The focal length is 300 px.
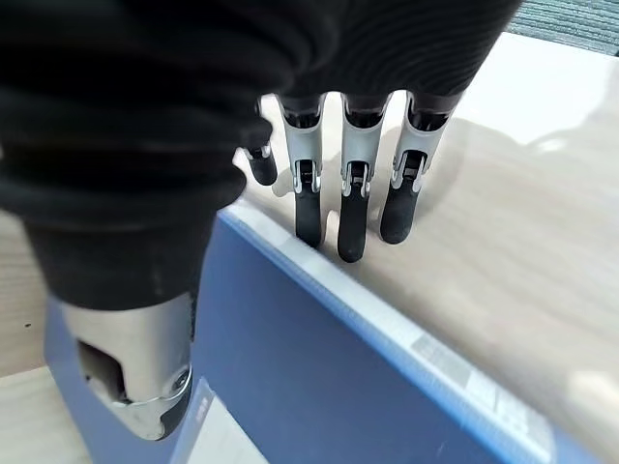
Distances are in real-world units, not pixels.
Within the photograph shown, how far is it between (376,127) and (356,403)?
0.108 meters

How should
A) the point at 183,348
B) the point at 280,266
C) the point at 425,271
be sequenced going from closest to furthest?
the point at 183,348, the point at 280,266, the point at 425,271

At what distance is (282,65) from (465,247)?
0.434ft

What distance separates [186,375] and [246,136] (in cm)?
7.0

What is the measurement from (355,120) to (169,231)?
0.090m

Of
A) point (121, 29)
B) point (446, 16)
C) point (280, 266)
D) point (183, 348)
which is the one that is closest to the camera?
point (121, 29)

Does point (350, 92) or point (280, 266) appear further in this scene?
point (280, 266)

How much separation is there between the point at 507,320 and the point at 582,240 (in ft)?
0.150

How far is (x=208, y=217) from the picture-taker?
0.064 metres

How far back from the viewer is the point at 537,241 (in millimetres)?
138

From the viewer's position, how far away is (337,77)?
79 mm

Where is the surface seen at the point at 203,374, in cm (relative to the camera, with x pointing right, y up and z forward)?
(-4.7, -6.6, 16.0)

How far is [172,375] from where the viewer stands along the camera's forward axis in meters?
0.082

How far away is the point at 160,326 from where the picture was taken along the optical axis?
0.070 m

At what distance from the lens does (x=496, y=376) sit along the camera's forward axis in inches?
5.64

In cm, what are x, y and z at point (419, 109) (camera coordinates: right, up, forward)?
(4.3, 4.7, 10.6)

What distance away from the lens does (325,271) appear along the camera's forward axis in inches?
5.33

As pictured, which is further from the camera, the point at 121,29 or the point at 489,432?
the point at 489,432

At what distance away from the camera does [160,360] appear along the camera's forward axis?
0.076 metres

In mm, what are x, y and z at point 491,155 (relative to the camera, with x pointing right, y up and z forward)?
(95, 44, 148)

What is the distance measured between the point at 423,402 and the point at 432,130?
3.83 inches

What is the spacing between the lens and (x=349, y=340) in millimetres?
117
